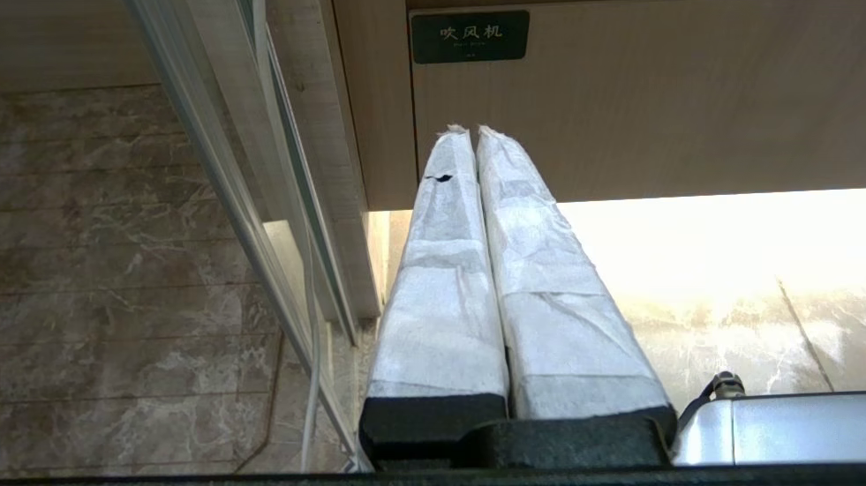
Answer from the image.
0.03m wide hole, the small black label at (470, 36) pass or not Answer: No
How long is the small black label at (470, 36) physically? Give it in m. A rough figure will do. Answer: 0.10m
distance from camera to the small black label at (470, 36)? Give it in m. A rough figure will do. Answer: 0.49m
